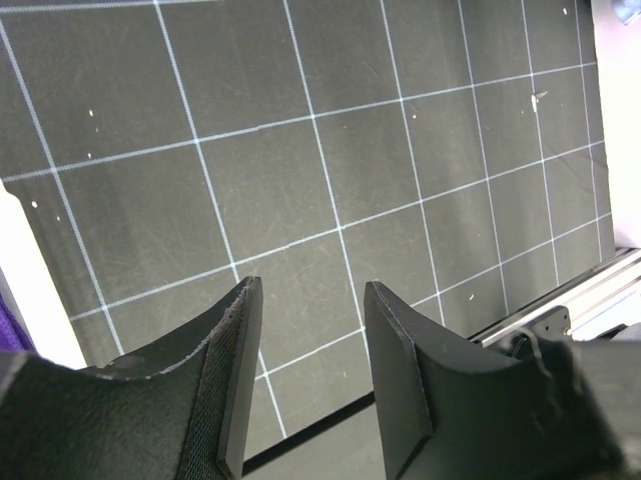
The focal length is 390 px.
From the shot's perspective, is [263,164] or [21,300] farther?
[263,164]

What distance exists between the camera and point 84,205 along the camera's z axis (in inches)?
11.48

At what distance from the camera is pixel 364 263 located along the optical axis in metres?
0.40

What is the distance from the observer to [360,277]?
1.320 ft

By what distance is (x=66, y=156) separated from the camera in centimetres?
28.4

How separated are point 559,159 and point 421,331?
0.54 metres

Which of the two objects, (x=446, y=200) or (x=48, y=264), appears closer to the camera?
(x=48, y=264)

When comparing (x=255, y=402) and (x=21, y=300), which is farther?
(x=255, y=402)

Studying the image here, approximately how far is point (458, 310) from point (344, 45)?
0.32 m

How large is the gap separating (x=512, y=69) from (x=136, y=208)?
45.2 cm

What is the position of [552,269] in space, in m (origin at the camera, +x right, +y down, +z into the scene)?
(0.318, 0.038, 0.537)

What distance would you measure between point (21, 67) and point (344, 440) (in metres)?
0.42

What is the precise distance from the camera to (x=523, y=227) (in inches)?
19.88

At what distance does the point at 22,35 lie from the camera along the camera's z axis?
268 mm

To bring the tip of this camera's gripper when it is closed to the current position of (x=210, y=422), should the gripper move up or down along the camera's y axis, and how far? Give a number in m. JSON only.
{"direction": "down", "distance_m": 0.018}

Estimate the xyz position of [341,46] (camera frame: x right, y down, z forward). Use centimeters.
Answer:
(1.9, -18.6, 37.2)

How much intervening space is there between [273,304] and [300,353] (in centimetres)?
5.8

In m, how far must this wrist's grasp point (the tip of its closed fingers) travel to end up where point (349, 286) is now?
0.25

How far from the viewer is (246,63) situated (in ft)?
1.10

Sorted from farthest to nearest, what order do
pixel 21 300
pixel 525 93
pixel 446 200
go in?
pixel 525 93 > pixel 446 200 > pixel 21 300

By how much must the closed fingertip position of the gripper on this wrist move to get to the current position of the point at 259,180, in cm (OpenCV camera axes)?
(-5.1, -7.3, 19.9)

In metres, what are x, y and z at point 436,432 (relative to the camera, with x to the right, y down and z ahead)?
(0.019, 0.032, 0.065)

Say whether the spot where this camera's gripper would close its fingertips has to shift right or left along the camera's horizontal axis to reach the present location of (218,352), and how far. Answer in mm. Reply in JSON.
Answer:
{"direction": "left", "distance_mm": 19}

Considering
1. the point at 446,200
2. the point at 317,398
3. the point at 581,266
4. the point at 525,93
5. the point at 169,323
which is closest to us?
the point at 169,323

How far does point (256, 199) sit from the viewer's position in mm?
349

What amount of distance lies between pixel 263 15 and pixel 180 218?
0.622ft

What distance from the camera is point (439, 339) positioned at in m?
0.09
